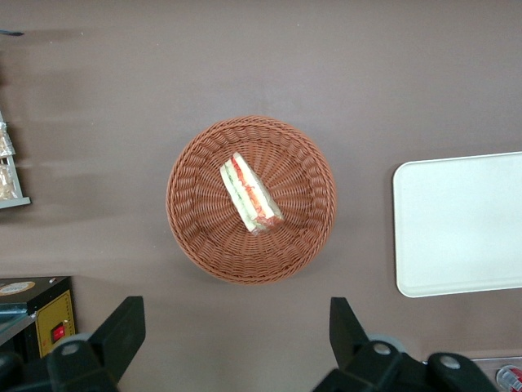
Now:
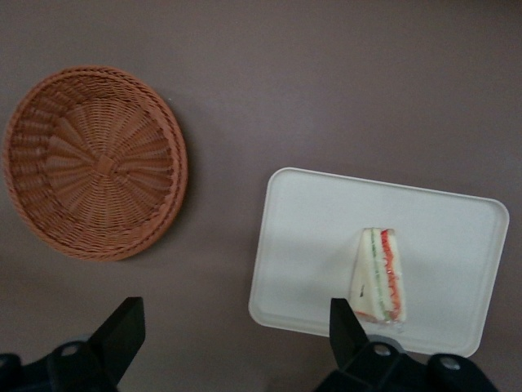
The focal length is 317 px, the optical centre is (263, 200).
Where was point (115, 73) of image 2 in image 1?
[257, 120]
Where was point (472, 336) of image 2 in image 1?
out of view
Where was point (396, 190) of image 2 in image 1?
[497, 158]
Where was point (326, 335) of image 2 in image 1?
[466, 291]
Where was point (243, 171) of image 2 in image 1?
[368, 175]
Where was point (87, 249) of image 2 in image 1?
[260, 274]
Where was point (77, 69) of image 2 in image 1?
[223, 124]
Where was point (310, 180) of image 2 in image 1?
[425, 168]
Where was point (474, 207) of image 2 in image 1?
out of view
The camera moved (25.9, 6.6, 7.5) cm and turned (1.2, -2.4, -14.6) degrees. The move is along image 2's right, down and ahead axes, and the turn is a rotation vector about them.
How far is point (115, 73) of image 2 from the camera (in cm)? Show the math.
Match in image 1: (257, 120)
Lens distortion: small
Corrected for the turn = (257, 120) rotated by (-1.2, 2.4, 14.6) degrees = (290, 130)
Disparity in x = 290 - 115 = 175 px
Pixels from centre = 290 - 263 = 27 px
Depth = (focal length · move right - pixels from centre · move ahead) / disparity = (317 · 25.9 - 27 · 7.5) / 175 = (8210.3 - 202.5) / 175 = 8007.8 / 175 = 45.8 cm
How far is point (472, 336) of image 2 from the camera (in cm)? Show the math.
Match in image 1: out of view, so can't triangulate
Depth by eye ≈ 51.3 cm
